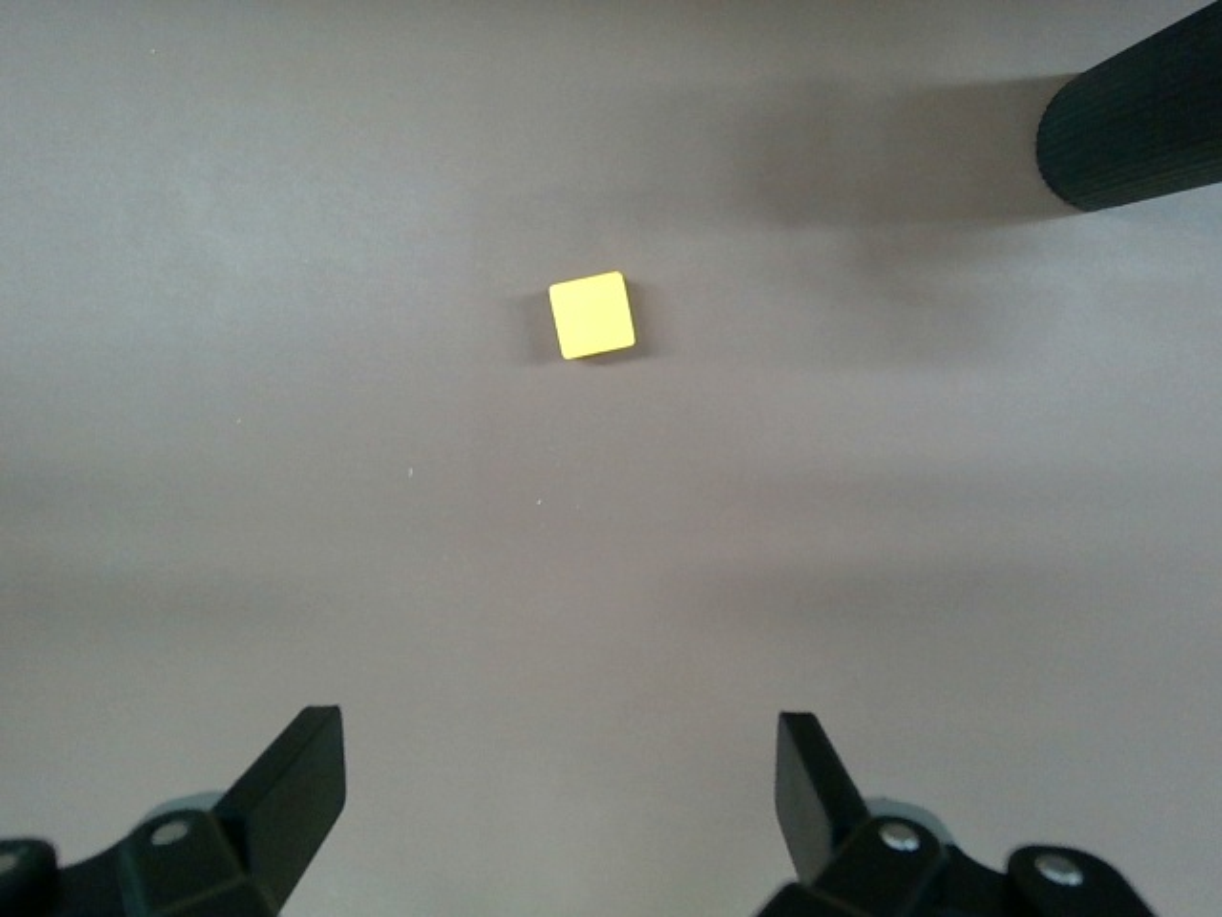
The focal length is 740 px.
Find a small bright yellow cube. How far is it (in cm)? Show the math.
Pixel: (592, 314)
Edge pixels: (585, 277), (600, 352)
Apparent span = sqrt((600 - 585)^2 + (352 - 277)^2) = 76 px
True span ≈ 5.0 cm
Distance from the camera = focal length * true span / apparent span = 740 * 5.0 / 76 = 48.7 cm
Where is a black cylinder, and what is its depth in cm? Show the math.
Pixel: (1131, 132)
Edge pixels: (1122, 51), (1155, 195)
Apparent span = sqrt((1155 - 1122)^2 + (195 - 51)^2) = 148 px
True span ≈ 8.6 cm
Distance from the camera = focal length * true span / apparent span = 740 * 8.6 / 148 = 43.0 cm
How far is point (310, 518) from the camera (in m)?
0.557
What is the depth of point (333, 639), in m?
0.575
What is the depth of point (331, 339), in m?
0.534
